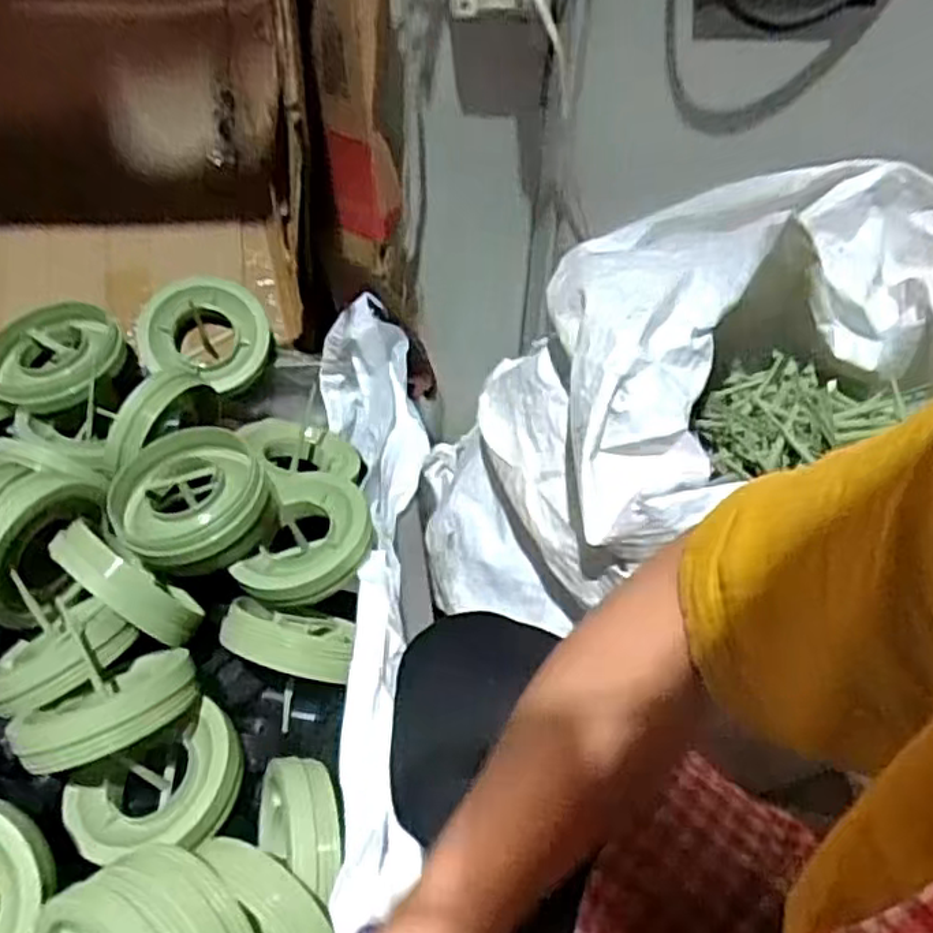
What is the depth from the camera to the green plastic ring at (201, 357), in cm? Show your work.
Edges: (134, 337), (274, 337)
True size across the view ≈ 15.1 cm
Apparent size = 274 - 134 = 140 px
Focal length ≈ 830 px
Depth = focal length × true size / apparent size = 830 × 15.1 / 140 = 89.5 cm
